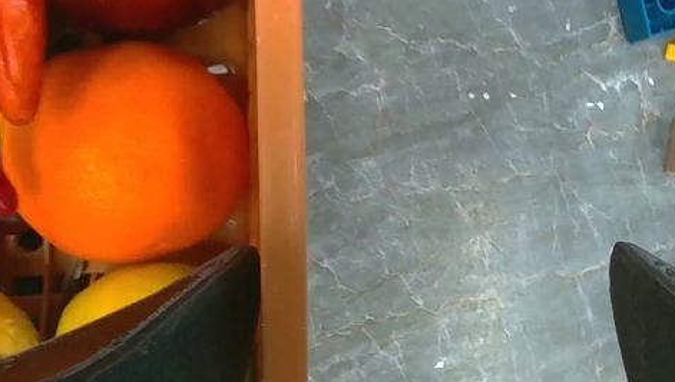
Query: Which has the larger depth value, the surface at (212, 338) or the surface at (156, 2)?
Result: the surface at (156, 2)
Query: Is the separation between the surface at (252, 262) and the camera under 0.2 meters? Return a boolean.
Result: true
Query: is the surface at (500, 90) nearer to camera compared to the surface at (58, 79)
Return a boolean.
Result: false
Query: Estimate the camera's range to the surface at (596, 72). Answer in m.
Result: 0.295 meters
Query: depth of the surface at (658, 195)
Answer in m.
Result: 0.301 meters
